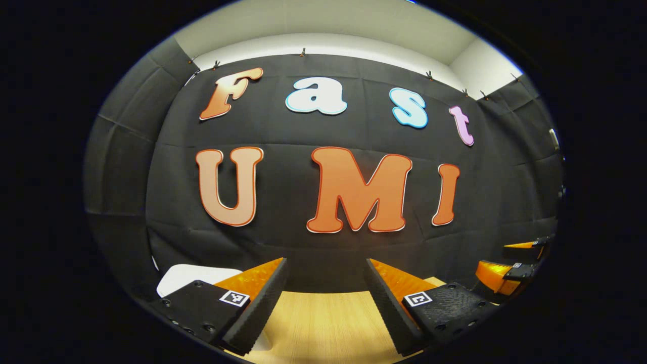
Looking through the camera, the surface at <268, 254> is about 22.0 inches away.
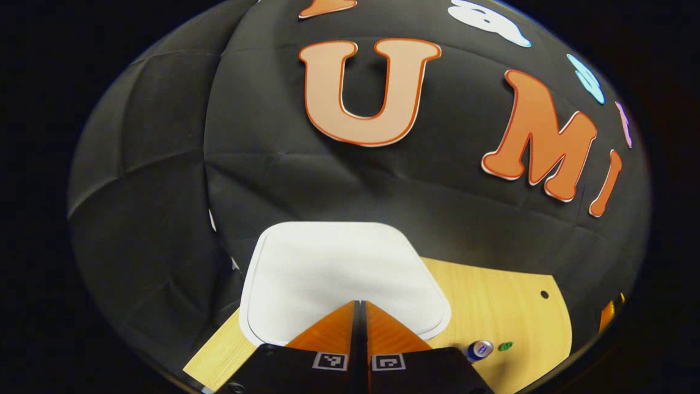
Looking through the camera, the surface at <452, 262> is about 23.4 inches away.
